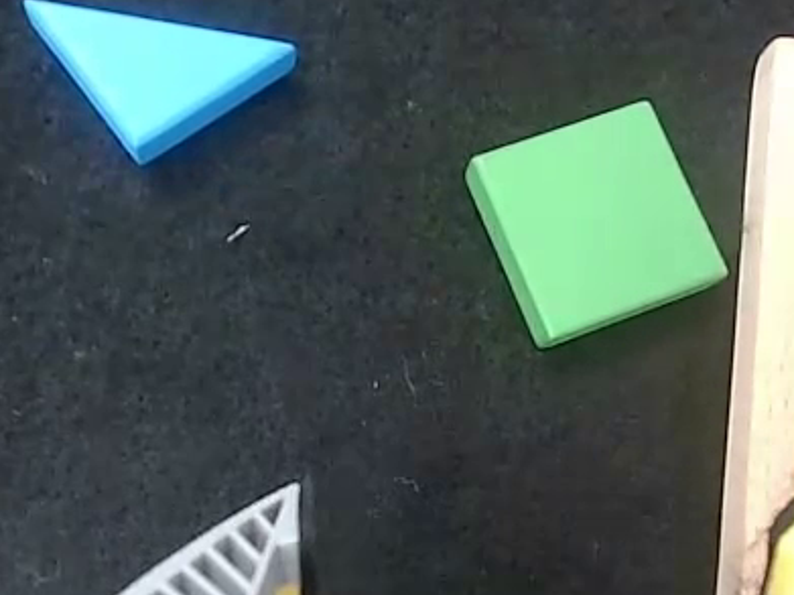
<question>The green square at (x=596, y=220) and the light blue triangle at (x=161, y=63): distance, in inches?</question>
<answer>3.2</answer>
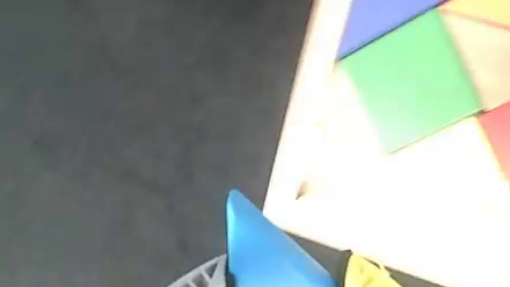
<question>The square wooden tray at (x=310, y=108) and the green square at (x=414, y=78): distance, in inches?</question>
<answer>1.5</answer>
